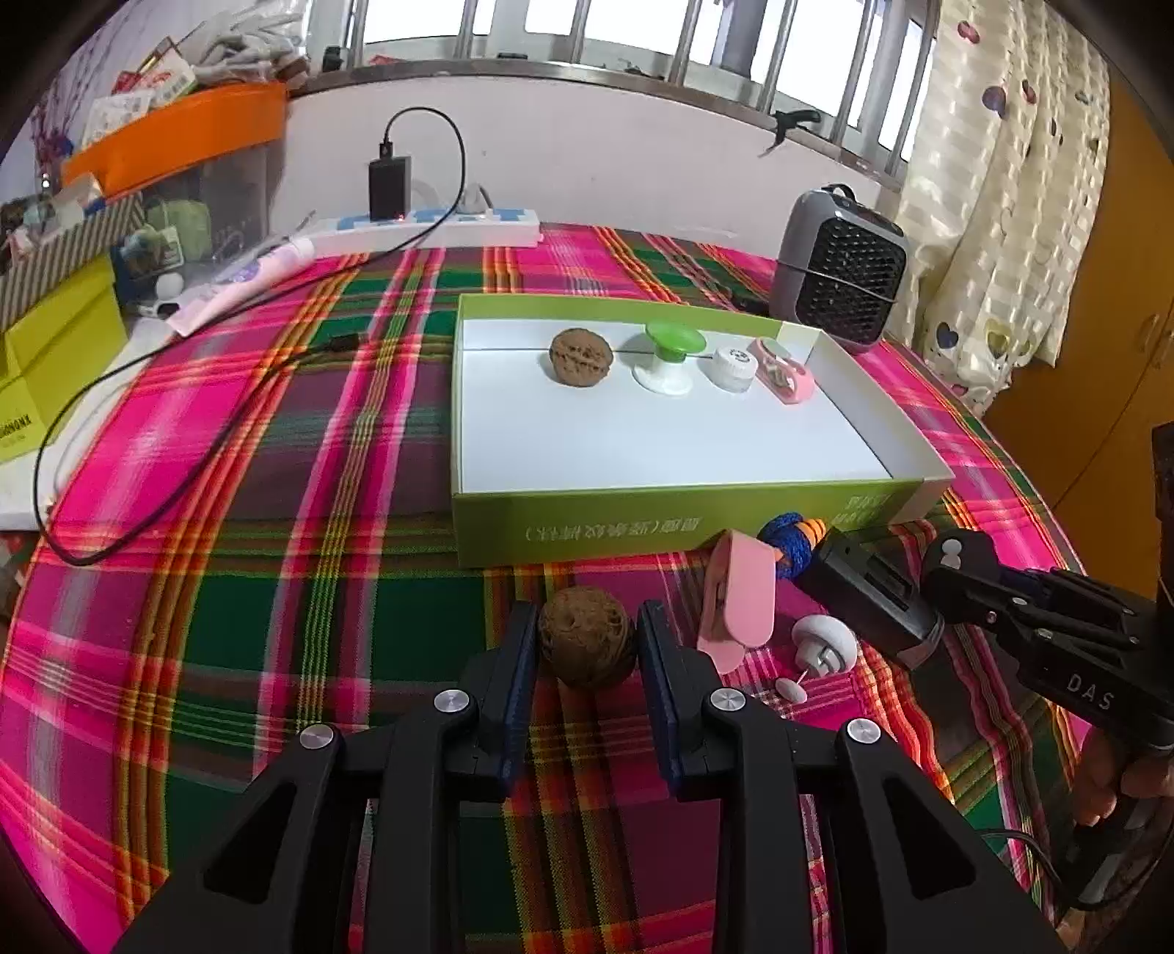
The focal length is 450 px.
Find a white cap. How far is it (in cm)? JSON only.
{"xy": [734, 368], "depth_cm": 23.9}
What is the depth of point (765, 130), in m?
0.442
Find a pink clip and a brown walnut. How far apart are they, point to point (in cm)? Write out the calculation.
Pink clip: pixel (738, 602), depth ≈ 12.9 cm
Brown walnut: pixel (588, 650), depth ≈ 10.3 cm
Offset across the image ≈ 4.6 cm
Depth offset = 12.9 - 10.3 = 2.6 cm
Distance = √(offset across the image² + depth offset²) = √(4.6² + 2.6²) = 5.3 cm
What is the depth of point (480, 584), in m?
0.145
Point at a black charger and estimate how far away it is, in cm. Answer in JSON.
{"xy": [389, 188], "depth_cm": 32.7}
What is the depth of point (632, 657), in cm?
11.1
